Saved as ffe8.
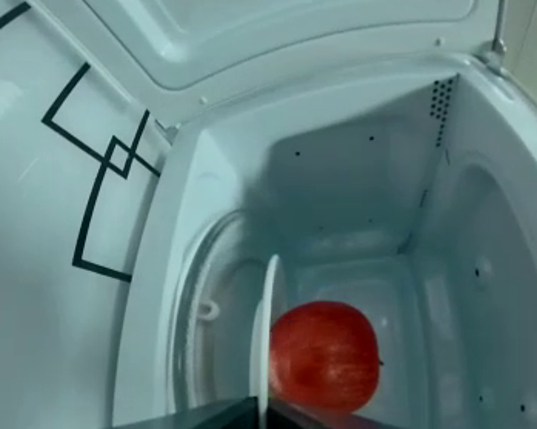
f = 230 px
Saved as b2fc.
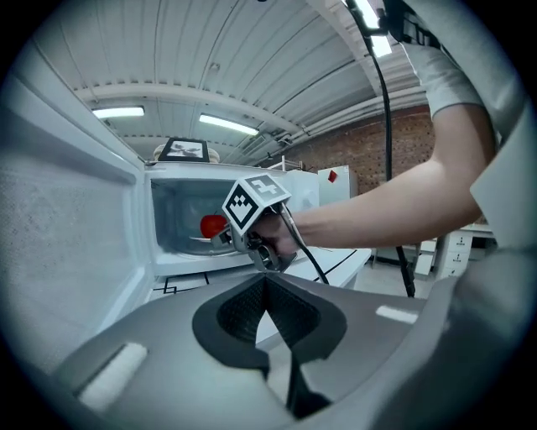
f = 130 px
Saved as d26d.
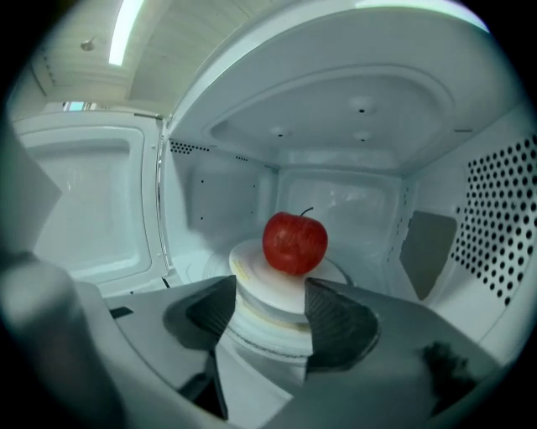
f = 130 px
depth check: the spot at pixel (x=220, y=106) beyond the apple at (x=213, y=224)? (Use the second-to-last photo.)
yep

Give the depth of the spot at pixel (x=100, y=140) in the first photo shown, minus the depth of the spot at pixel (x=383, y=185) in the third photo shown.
-5.1 cm

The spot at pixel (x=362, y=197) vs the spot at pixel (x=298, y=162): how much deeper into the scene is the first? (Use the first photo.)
approx. 3.8 cm

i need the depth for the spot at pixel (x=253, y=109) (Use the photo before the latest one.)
approx. 195.1 cm

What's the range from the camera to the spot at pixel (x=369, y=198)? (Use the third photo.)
approx. 21.1 cm

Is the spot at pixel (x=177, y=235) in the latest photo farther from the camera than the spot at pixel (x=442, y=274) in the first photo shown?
nope

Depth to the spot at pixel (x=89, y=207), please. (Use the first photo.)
approx. 12.3 cm

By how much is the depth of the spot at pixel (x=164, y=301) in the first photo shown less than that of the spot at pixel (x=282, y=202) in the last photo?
23.0 cm

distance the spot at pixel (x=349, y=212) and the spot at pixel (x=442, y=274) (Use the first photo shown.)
approx. 13.0 cm

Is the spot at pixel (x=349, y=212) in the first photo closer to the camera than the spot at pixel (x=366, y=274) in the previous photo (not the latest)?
yep

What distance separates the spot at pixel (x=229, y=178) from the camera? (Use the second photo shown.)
approx. 27.4 cm

